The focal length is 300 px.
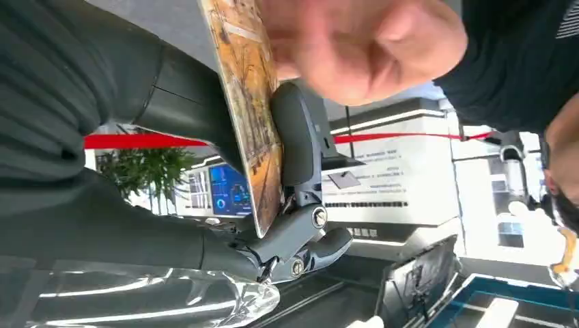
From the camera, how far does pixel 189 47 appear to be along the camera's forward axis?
7.919 ft
